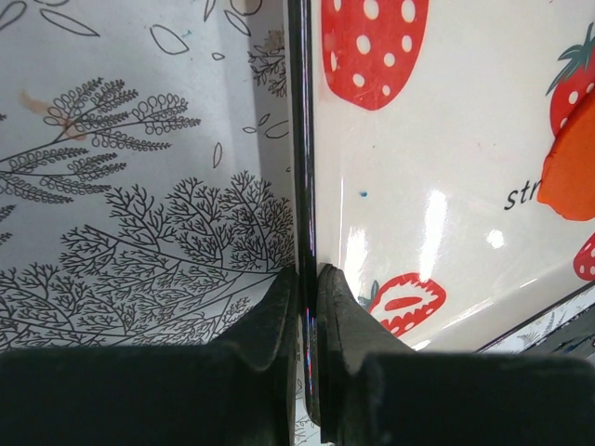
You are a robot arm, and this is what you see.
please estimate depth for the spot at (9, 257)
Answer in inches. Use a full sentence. Seen from the camera, the spot at (9, 257) lies at a depth of 4.0 inches.
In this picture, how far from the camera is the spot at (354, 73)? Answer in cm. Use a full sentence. Relative to the camera, the spot at (354, 73) sits at a depth of 12.0 centimetres.
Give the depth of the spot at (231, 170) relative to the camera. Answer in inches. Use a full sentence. Relative to the camera, the spot at (231, 170) sits at a depth of 4.7 inches.
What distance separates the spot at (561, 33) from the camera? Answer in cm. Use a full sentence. The estimated depth of the spot at (561, 33) from the camera is 15.2 centimetres.
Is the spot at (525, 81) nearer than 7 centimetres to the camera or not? No.
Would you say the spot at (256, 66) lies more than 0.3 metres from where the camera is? No.
